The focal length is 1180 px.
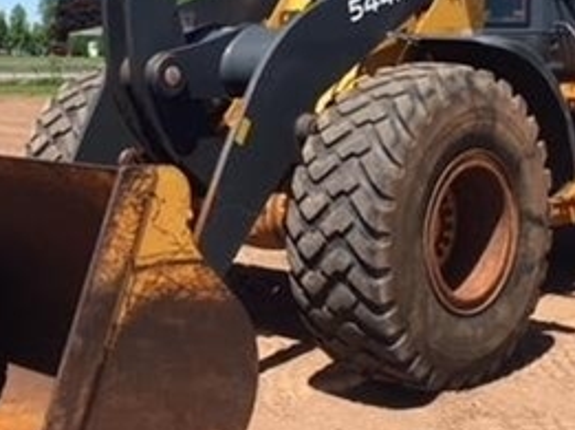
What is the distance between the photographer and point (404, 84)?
4.86m

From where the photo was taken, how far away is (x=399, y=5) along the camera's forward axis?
5.39 m

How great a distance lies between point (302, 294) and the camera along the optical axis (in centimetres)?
468

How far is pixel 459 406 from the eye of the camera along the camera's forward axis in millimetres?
5027

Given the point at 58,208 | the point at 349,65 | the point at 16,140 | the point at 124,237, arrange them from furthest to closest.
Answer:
the point at 16,140
the point at 349,65
the point at 58,208
the point at 124,237

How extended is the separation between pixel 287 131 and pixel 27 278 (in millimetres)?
1211

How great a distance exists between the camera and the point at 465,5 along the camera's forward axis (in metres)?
5.80

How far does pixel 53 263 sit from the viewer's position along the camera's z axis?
15.2 feet

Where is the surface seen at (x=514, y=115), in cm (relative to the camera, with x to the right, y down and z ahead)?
(101, -44, 531)

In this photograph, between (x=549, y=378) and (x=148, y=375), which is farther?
(x=549, y=378)

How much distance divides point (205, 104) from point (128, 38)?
573 mm

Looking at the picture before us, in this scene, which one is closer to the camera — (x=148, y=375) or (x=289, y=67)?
(x=148, y=375)

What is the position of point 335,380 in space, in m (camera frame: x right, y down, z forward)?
(0.21, 0.72, 5.30)

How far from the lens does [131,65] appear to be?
489cm

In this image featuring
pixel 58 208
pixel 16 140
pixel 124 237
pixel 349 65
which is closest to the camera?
pixel 124 237

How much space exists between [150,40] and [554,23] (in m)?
2.70

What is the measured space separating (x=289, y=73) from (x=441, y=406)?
1.51m

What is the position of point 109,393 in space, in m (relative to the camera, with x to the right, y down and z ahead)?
(-0.53, 0.52, 3.50)

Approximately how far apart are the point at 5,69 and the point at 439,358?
55.6m

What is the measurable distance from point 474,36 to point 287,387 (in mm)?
1903

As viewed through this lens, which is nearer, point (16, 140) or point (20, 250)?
point (20, 250)

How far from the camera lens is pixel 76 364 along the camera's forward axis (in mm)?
3425

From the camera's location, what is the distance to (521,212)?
5387mm
